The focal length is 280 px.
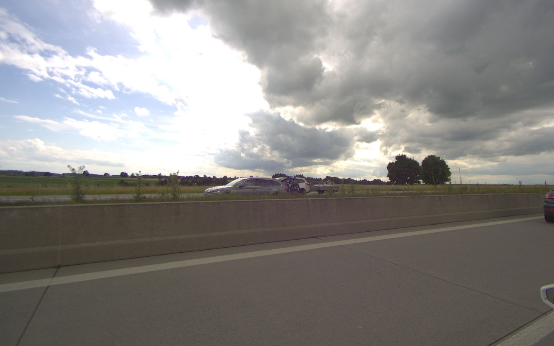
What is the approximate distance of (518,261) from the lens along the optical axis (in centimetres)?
516

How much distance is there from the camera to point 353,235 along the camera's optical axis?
7041 millimetres

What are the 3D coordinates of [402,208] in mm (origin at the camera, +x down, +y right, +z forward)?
(1000, 3837, 8862)

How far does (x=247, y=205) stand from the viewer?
621 cm

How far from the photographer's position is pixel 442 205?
391 inches

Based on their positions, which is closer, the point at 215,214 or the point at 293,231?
the point at 215,214

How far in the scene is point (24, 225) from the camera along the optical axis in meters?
4.32

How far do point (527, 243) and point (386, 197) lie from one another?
330cm

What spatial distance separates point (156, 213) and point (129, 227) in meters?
0.48

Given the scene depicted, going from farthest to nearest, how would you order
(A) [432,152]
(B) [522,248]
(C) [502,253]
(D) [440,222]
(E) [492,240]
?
(A) [432,152]
(D) [440,222]
(E) [492,240]
(B) [522,248]
(C) [502,253]

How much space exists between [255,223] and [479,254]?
4503 millimetres

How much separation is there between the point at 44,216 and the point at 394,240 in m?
6.78

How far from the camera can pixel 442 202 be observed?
10.0 metres

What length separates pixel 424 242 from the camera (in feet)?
21.0

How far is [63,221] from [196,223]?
2114mm

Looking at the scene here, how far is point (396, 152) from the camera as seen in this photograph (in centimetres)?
5931

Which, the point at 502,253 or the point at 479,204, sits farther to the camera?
the point at 479,204

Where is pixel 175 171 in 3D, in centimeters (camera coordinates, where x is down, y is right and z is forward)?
(-7, -234, 645)

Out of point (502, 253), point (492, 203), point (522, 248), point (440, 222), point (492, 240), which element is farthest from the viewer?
point (492, 203)

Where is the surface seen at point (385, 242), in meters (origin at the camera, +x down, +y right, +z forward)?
(1.45, 2.38, 6.35)

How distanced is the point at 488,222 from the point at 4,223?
12.1m

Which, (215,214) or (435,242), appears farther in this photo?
(435,242)

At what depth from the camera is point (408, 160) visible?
184ft
